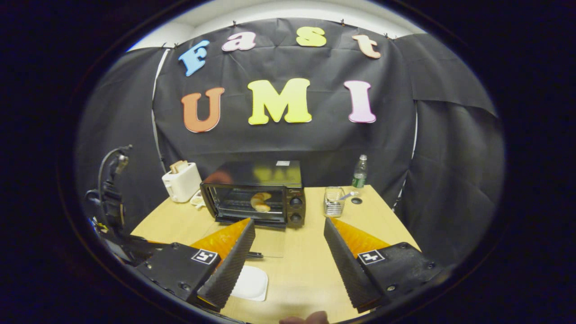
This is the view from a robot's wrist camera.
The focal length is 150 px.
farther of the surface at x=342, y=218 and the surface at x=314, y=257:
the surface at x=342, y=218
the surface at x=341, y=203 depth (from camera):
0.53 m
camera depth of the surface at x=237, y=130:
0.76 m
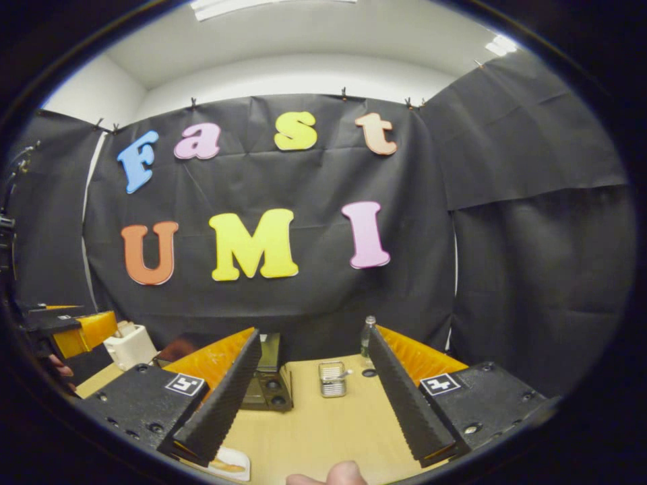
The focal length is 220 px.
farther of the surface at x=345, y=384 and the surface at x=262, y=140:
the surface at x=262, y=140
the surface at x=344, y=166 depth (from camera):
0.90 m
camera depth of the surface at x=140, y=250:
0.68 m
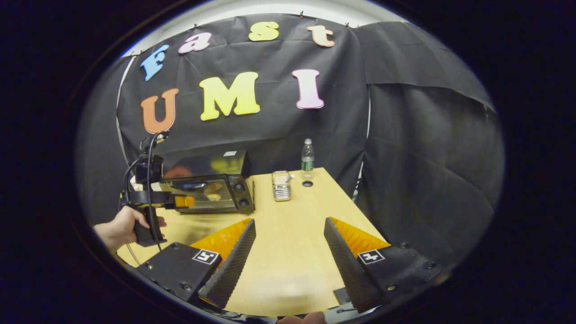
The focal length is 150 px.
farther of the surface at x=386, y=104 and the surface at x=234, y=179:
the surface at x=386, y=104
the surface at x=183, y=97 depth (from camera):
0.59 m
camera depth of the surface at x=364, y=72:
0.69 m
